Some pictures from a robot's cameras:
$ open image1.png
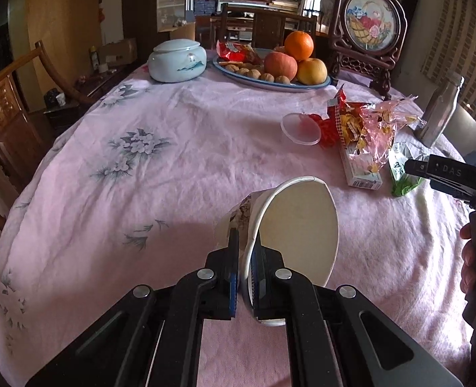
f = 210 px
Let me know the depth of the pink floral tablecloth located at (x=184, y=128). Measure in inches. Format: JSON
{"value_in": 10.9}

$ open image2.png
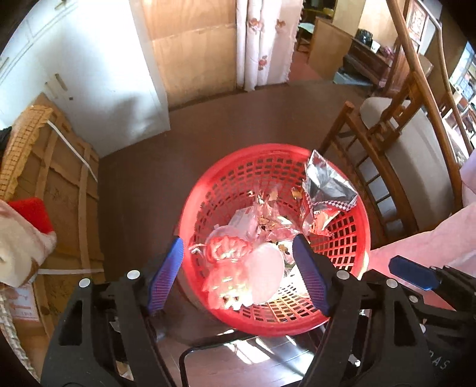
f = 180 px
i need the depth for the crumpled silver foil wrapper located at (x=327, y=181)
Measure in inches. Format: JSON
{"value_in": 6.6}

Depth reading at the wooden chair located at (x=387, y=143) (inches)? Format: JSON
{"value_in": 13.9}

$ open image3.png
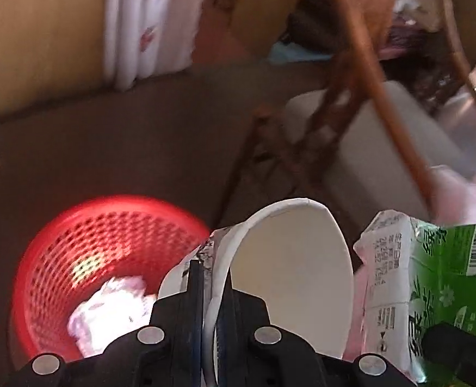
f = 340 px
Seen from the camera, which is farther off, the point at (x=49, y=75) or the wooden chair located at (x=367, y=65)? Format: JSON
{"value": "point at (x=49, y=75)"}

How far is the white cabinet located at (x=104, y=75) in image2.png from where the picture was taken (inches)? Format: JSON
{"value_in": 18.7}

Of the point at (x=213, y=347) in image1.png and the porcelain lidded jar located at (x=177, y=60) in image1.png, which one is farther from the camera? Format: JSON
{"value": "porcelain lidded jar located at (x=177, y=60) in image1.png"}

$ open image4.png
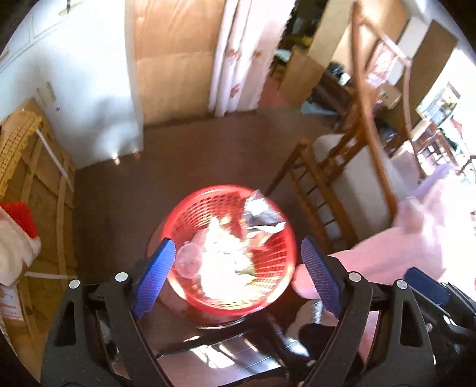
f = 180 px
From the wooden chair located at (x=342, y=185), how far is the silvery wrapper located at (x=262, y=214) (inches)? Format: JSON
{"value_in": 14.9}

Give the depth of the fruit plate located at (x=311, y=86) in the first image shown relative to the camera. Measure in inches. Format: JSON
{"value_in": 15.1}

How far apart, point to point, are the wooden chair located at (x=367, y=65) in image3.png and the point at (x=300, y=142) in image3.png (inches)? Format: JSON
{"value_in": 8.2}

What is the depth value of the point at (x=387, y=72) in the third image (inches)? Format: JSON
{"value_in": 74.0}

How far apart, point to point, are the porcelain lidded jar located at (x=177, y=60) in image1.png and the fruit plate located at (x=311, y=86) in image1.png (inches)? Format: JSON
{"value_in": 11.5}

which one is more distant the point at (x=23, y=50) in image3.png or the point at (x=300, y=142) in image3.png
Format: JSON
{"value": "point at (x=23, y=50) in image3.png"}

